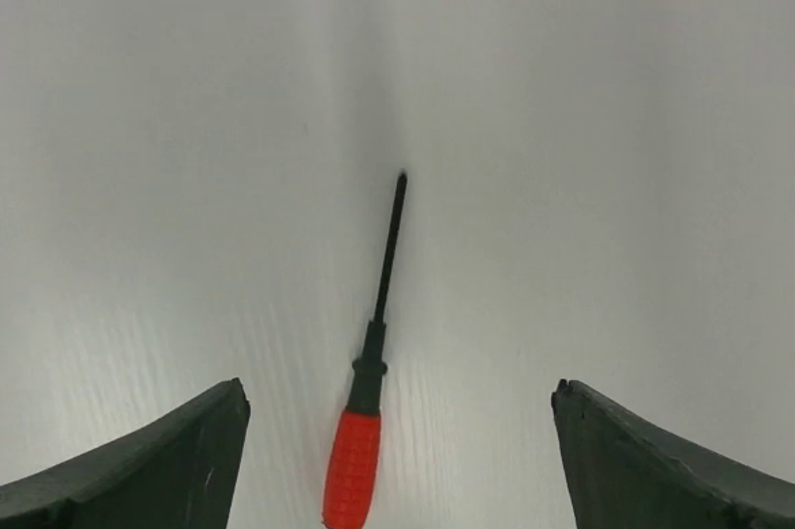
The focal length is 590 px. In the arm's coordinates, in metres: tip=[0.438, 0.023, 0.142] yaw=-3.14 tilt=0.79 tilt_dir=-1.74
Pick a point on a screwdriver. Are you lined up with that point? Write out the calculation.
Screwdriver: at (351, 476)
Spot straight below the gripper: (355, 330)
Error right in the image ~ -0.004 m
Error up in the image ~ -0.067 m
Image right, in the arm's axes = (cos(yaw), sin(yaw)) = (cos(-3.14), sin(-3.14)) = (-1.000, -0.002)
Image up, in the arm's axes = (-sin(yaw), cos(yaw)) = (0.002, -1.000)
Move = error right * image right + error up * image up = -0.004 * (-1.000, -0.002) + (-0.067) * (0.002, -1.000) = (0.004, 0.067) m
Goal = tip + move = (0.438, 0.023) + (0.004, 0.067) = (0.442, 0.090) m
Length of the move = sqrt(0.004**2 + 0.067**2) = 0.067 m
Lined up (within 0.02 m)? 0.067 >= 0.02, so no
